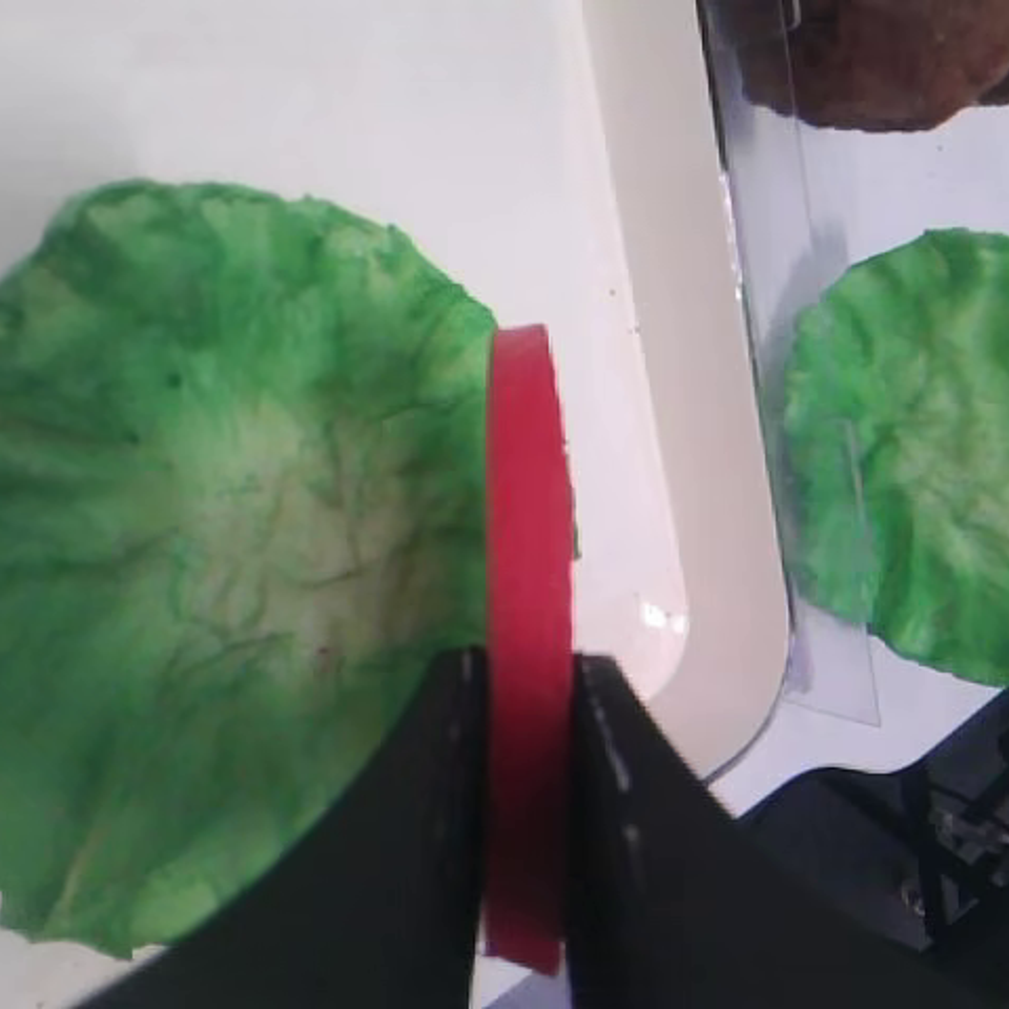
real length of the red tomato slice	7.0 cm
